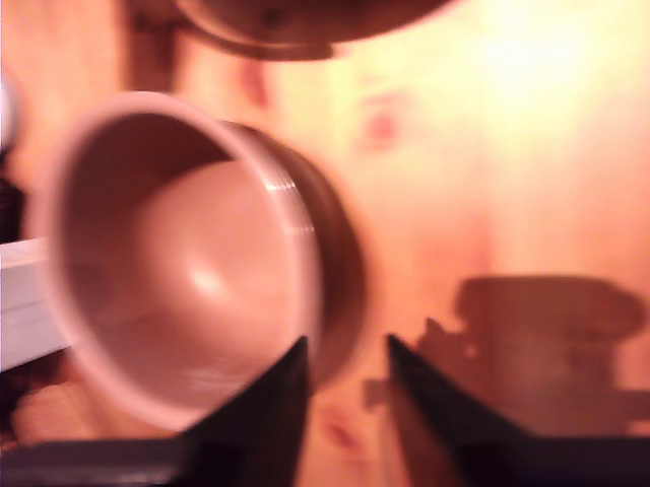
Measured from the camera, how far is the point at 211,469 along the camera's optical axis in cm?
6.3

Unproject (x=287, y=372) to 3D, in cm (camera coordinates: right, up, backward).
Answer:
(-0.9, -3.0, -10.7)

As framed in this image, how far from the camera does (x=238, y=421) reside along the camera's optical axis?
8.6 cm

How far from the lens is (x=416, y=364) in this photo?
4.30 inches

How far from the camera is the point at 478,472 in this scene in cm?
6.5

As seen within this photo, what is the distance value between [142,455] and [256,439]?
0.090ft

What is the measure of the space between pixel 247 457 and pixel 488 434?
1.60 inches

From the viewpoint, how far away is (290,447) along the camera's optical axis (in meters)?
0.104

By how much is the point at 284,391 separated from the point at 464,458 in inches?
1.61

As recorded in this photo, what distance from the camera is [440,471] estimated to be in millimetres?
83

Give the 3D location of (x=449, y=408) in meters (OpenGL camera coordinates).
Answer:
(0.023, -0.032, -0.089)

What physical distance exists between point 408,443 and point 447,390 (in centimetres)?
1.9

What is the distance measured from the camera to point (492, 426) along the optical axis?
0.082 m

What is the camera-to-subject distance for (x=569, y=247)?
0.618ft
